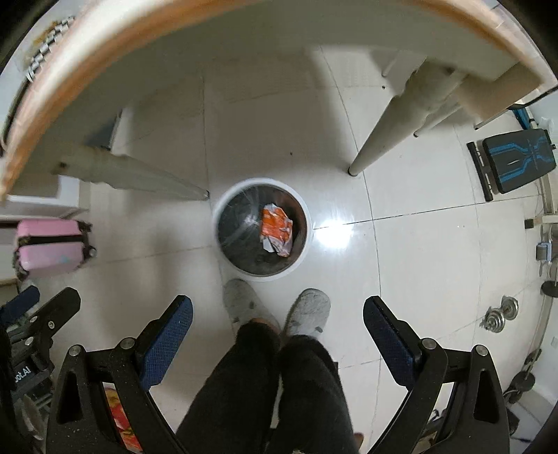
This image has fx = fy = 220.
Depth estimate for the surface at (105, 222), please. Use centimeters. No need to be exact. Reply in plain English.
Somewhere near 82 cm.
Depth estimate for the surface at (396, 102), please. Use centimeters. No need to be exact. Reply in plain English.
Somewhere near 26 cm.
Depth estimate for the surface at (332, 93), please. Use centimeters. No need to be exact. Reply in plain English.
Somewhere near 69 cm.
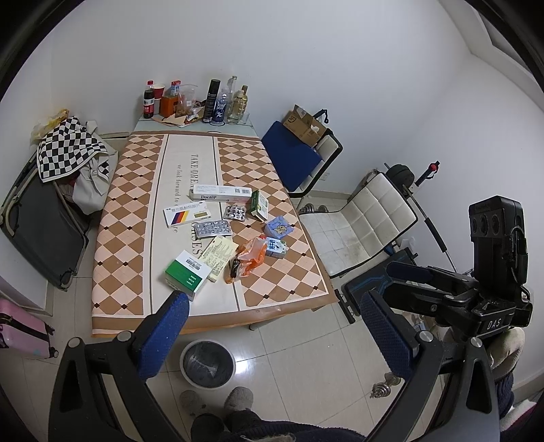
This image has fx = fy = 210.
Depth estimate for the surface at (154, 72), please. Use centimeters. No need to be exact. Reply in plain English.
Somewhere near 74 cm.
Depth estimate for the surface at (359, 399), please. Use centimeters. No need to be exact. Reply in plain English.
Somewhere near 98 cm.
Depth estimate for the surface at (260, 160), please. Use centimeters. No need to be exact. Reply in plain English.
Somewhere near 92 cm.
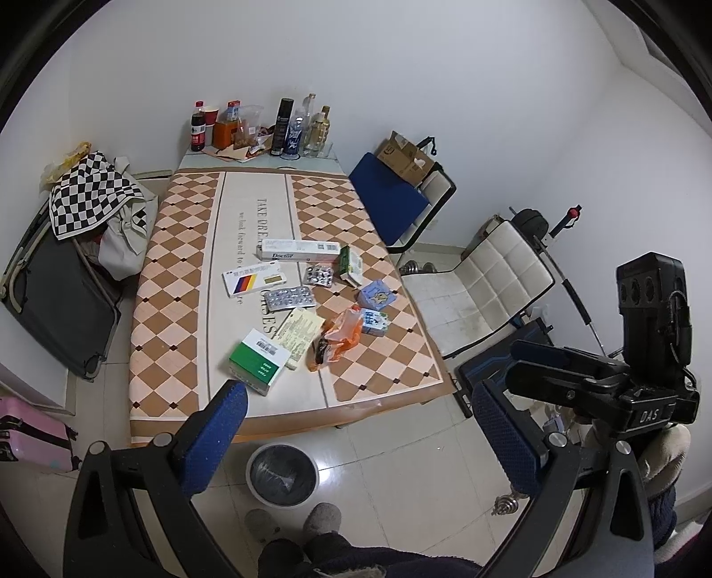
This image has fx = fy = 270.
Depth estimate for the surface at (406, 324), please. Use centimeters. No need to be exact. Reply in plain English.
Somewhere near 69 cm.
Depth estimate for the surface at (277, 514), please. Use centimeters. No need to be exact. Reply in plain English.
Somewhere near 81 cm.
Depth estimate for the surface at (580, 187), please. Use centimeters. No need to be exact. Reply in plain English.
Somewhere near 138 cm.
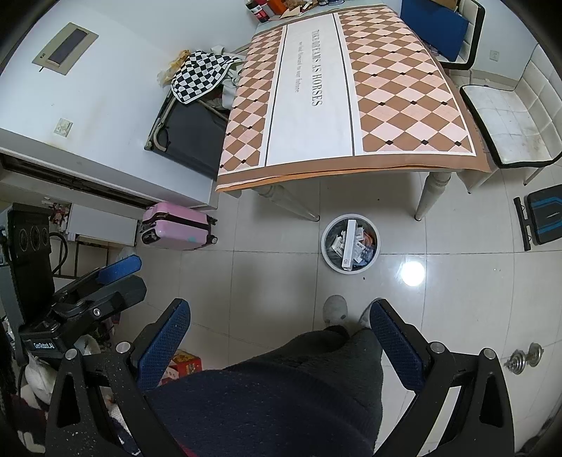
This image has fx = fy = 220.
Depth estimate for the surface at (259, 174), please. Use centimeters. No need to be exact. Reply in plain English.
Somewhere near 57 cm.
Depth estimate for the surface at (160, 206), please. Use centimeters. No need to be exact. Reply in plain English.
Somewhere near 117 cm.
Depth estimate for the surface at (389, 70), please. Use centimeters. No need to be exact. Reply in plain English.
Somewhere near 43 cm.
